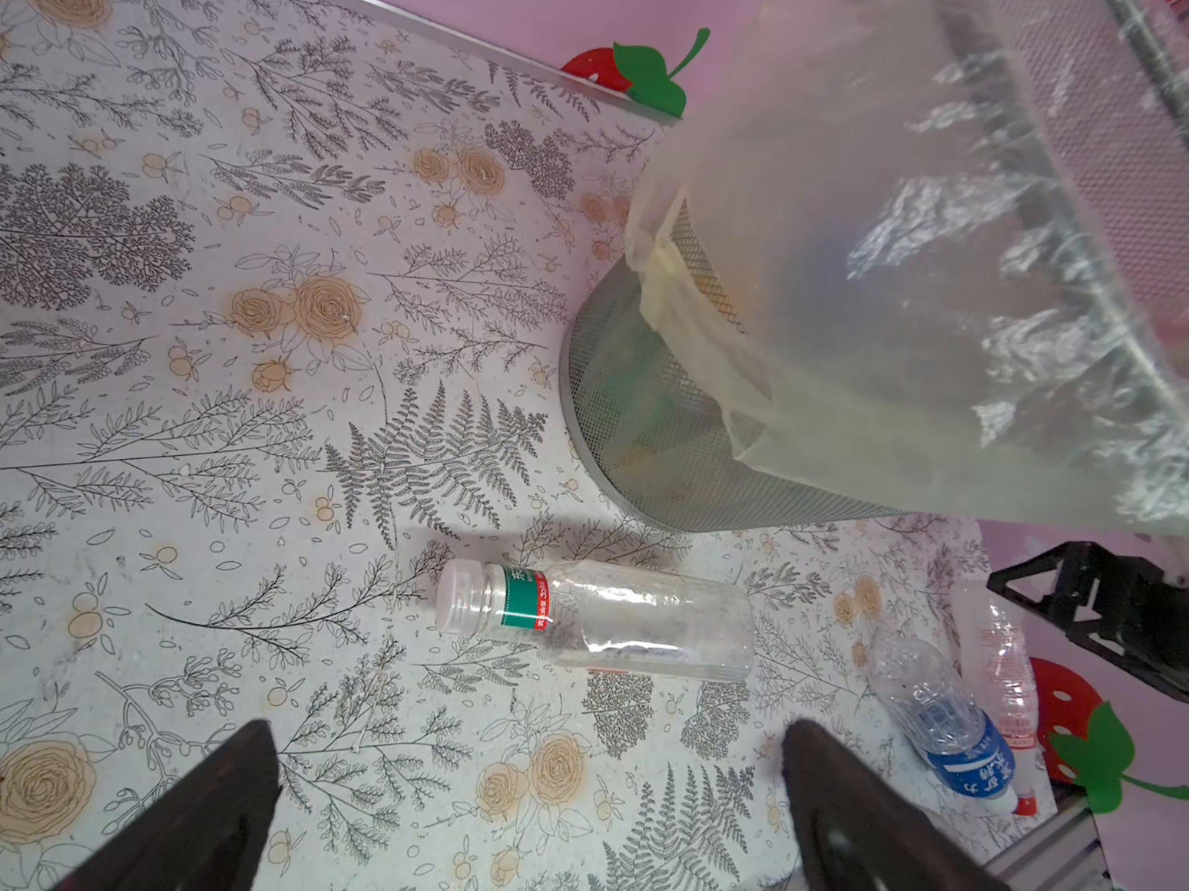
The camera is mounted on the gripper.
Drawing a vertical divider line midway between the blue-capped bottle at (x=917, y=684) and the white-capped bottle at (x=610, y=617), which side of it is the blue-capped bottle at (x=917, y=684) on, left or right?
right

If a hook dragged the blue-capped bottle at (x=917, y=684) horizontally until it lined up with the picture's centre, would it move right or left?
left

